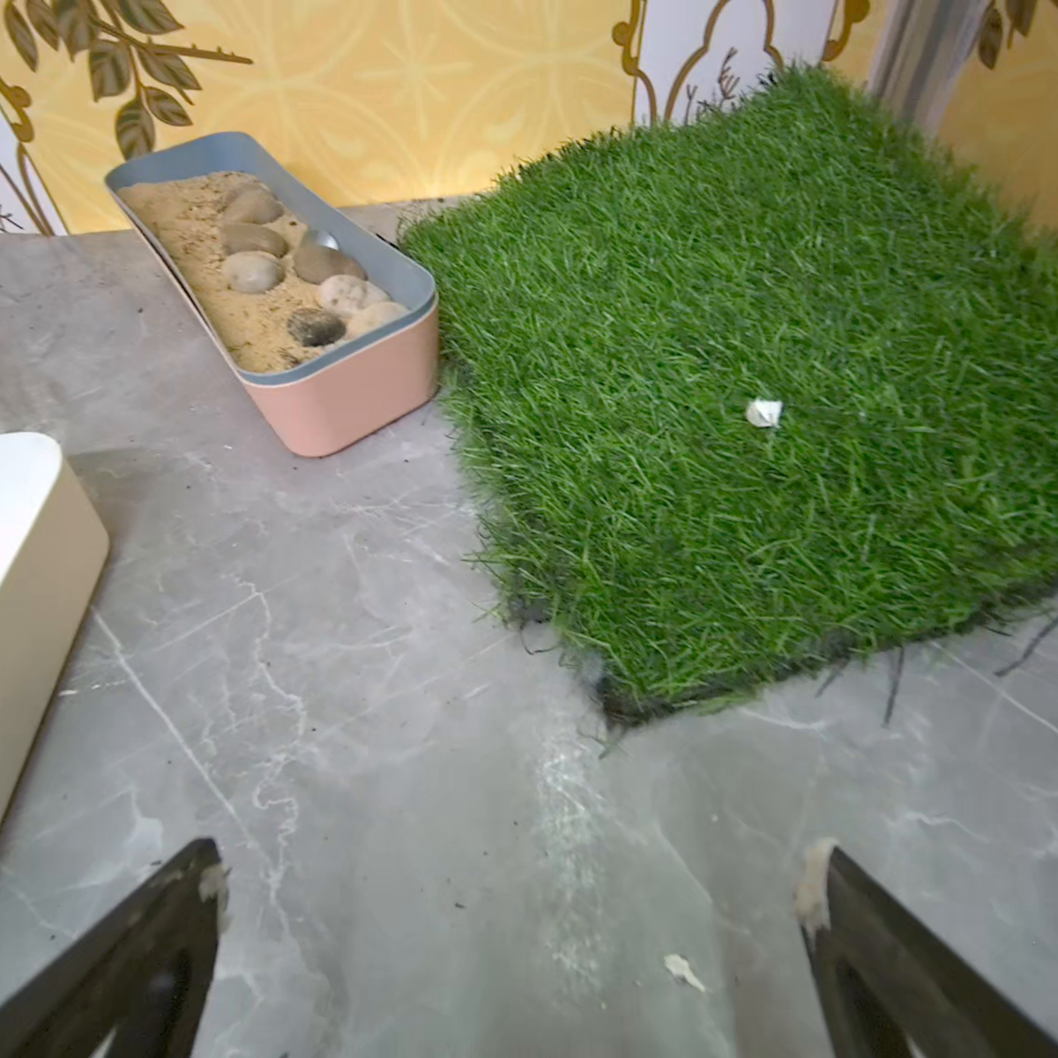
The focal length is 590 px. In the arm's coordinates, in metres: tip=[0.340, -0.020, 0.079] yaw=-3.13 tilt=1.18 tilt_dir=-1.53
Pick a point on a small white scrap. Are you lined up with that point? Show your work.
Small white scrap: pixel (678, 964)
Going straight down, the gripper lands at: (529, 950)
Offset right in the image ≈ 0.037 m
Offset up in the image ≈ -0.002 m
Image right, in the arm's axes = (cos(yaw), sin(yaw)) = (cos(-3.13), sin(-3.13)) = (-1.000, -0.012)
Image up, in the arm's axes = (-sin(yaw), cos(yaw)) = (0.012, -1.000)
Move = offset right × image right + offset up × image up = 0.037 × (-1.000, -0.012) + (-0.002) × (0.012, -1.000) = (-0.037, 0.002) m
Goal = tip + move = (0.340, -0.020) + (-0.037, 0.002) = (0.303, -0.018) m
Distance to move = √((-0.037)² + 0.002²) = 0.037 m
Lined up (within 0.02 m)? 0.037 ≥ 0.02, so no
